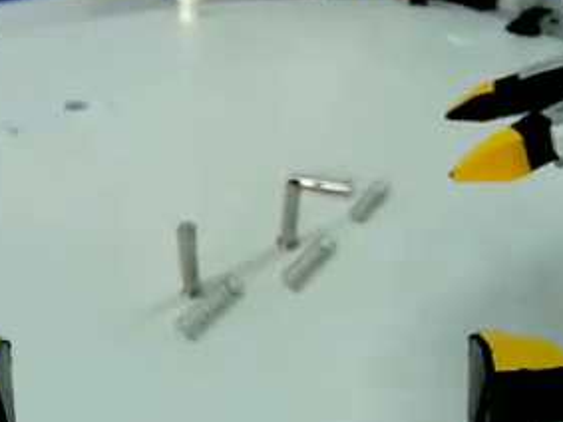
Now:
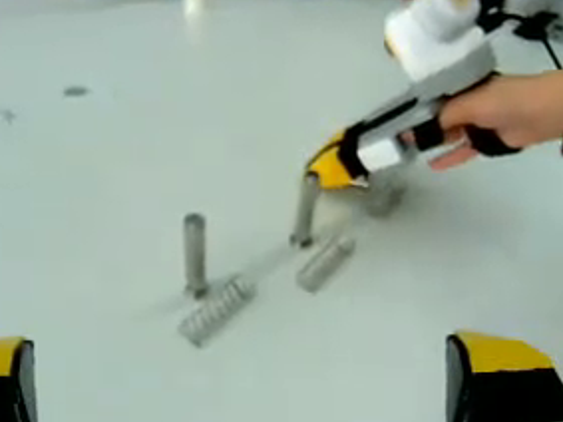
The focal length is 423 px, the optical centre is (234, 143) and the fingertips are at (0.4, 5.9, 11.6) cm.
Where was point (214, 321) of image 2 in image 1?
[207, 316]
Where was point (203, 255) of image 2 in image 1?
[196, 259]
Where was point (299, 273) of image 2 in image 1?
[284, 273]
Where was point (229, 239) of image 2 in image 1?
[220, 244]
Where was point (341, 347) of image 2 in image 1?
[323, 339]
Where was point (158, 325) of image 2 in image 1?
[152, 323]
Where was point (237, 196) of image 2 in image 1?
[227, 203]
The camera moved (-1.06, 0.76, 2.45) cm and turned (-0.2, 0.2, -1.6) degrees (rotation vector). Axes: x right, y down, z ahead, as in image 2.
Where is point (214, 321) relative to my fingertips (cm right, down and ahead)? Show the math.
Match in image 1: (207, 316)
Lens distortion: too large to triangulate
Estimated depth: about 23.0 cm
Right of the camera: about -1.1 cm
Down from the camera: about 10.3 cm
From the fingertips = (right, down, depth) - fingertips = (-1.1, 10.3, 23.0) - (0.4, 5.9, 11.6) = (-1.5, 4.4, 11.4) cm
Would closing now pinch that exact spot? no
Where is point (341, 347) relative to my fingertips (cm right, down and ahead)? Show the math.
Match in image 1: (323, 339)
Lens distortion: too large to triangulate
Estimated depth: about 21.5 cm
Right of the camera: about 6.1 cm
Down from the camera: about 11.6 cm
From the fingertips = (right, down, depth) - fingertips = (6.1, 11.6, 21.5) - (0.4, 5.9, 11.6) = (5.7, 5.7, 9.9) cm
Would closing now pinch that exact spot? no
